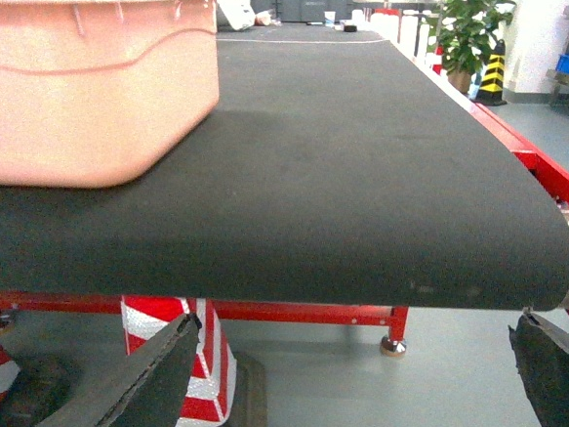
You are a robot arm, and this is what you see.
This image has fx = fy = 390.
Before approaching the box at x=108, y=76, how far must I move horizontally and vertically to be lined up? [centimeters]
Left: 16.3 centimetres; up: 2.9 centimetres.
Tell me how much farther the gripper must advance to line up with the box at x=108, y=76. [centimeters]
22.0 centimetres.
